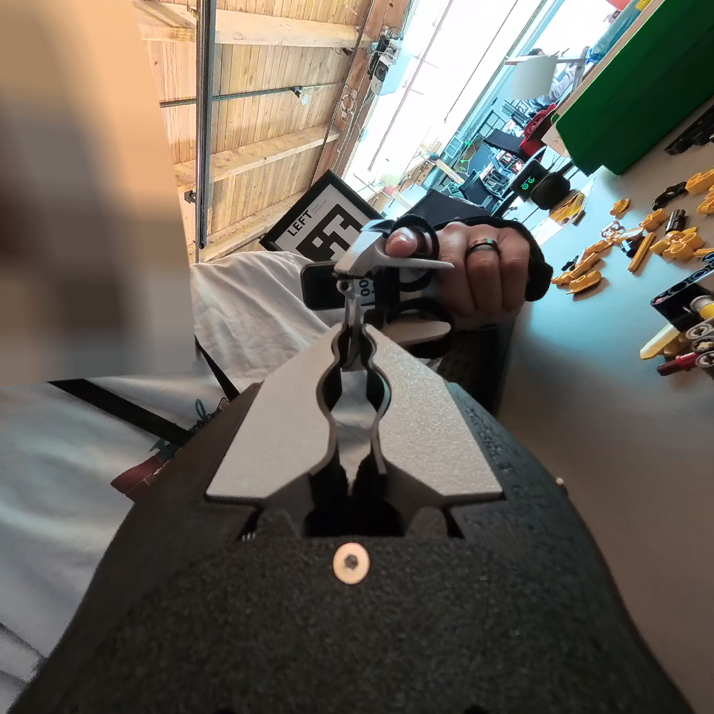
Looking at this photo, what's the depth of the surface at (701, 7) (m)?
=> 0.27 m
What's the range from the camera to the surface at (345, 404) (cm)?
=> 38 cm
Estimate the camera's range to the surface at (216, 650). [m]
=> 0.04 m
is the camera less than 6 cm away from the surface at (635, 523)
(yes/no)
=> no
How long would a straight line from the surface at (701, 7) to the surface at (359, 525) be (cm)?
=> 55 cm
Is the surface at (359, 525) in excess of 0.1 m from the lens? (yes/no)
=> yes
